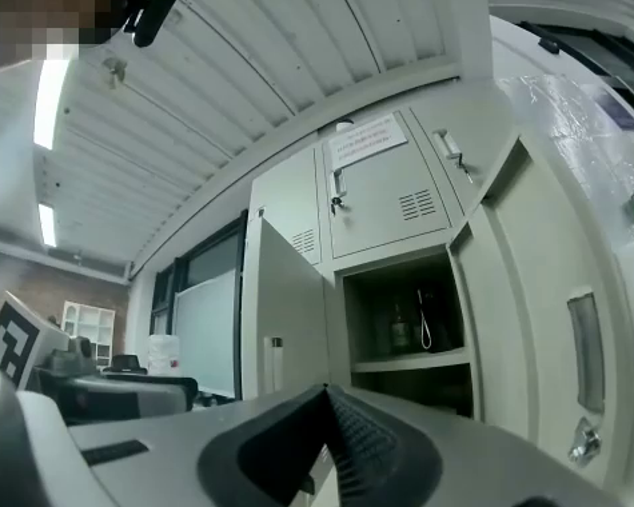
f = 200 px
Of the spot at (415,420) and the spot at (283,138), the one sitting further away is the spot at (283,138).
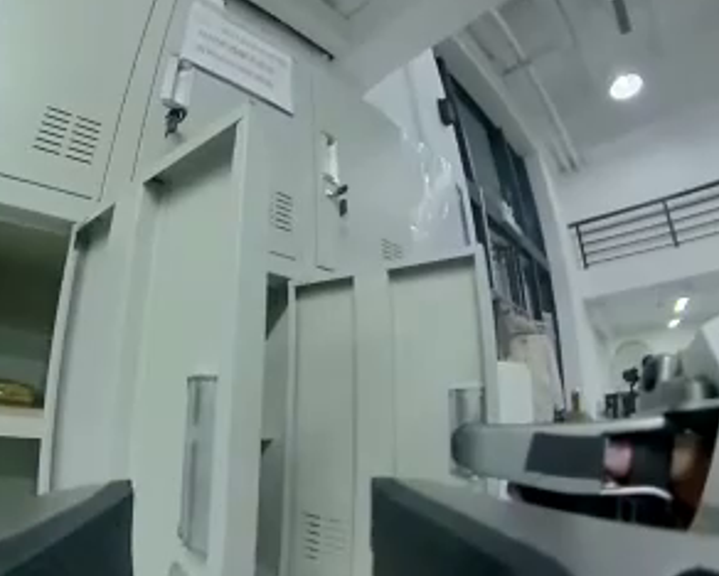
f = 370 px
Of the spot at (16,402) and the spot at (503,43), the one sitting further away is the spot at (503,43).
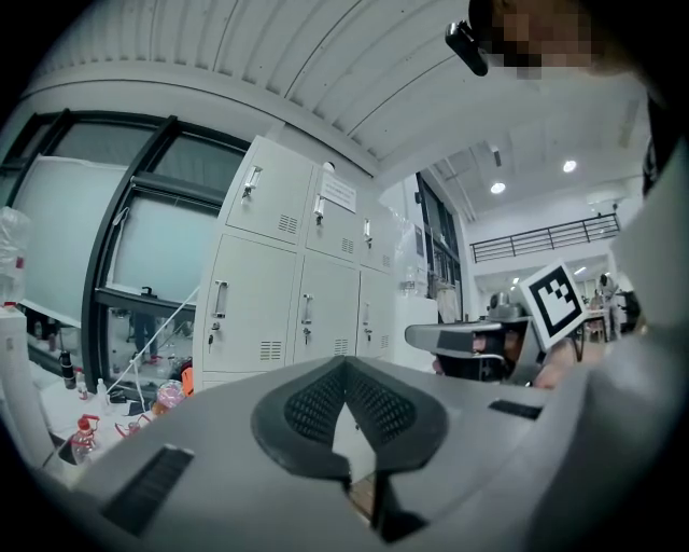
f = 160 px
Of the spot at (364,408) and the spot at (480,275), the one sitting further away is the spot at (480,275).
